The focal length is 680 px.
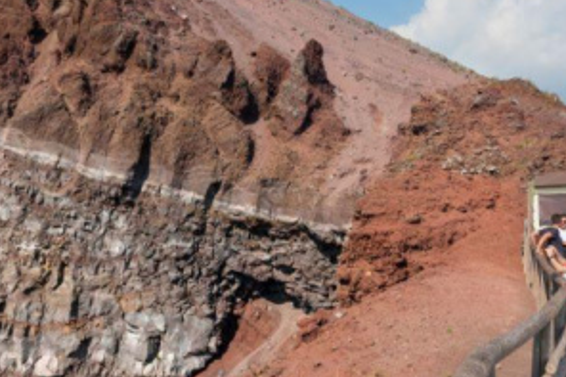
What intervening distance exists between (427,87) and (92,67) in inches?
675

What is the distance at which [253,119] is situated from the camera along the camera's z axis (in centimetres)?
2660

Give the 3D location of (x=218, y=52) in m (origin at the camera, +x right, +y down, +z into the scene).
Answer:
(-2.47, -5.27, 26.19)

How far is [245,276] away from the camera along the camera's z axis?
79.0ft

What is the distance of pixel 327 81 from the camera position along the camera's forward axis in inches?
1163

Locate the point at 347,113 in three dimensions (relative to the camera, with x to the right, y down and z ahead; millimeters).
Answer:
(2745, -3210, 28993)

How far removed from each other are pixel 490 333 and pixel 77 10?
20681mm

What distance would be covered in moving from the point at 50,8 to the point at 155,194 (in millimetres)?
9890

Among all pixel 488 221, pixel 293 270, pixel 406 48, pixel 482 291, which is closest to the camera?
pixel 482 291

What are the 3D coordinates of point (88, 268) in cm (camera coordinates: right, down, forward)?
(-653, 267, 2338)

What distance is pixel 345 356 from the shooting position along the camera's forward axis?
48.8 ft

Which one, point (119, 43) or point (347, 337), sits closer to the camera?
point (347, 337)

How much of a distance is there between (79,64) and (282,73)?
26.2 feet

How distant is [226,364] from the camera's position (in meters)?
23.3

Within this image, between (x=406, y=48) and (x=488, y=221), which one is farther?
(x=406, y=48)

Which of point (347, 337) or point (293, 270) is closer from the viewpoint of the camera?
point (347, 337)

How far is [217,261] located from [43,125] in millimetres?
7822

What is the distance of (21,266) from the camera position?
2327 cm

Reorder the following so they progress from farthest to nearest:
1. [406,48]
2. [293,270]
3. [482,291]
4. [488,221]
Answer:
[406,48] → [293,270] → [488,221] → [482,291]

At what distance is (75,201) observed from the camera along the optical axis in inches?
934

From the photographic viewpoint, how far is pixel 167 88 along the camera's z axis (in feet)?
83.3

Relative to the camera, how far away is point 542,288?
12.9 meters

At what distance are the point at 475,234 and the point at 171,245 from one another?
10145mm
